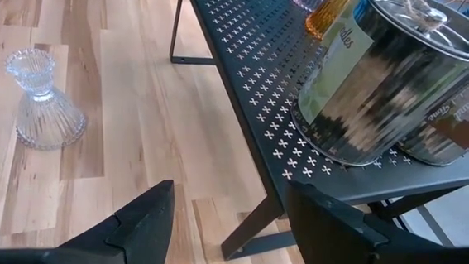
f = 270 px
Input: How do I reposition the tool tip sideways and up or down so it's aimed at the silvery metal tin located at (x=411, y=66)?
Output: The gripper is lined up with the silvery metal tin located at (x=411, y=66) once it moves 93mm to the right and 46mm up.
Input: How far ahead of your fingertips is the silvery metal tin located at (x=411, y=66), counting only the way the gripper faces?
Output: For the fingertips to be even with the silvery metal tin located at (x=411, y=66), the arm must advance 44mm.
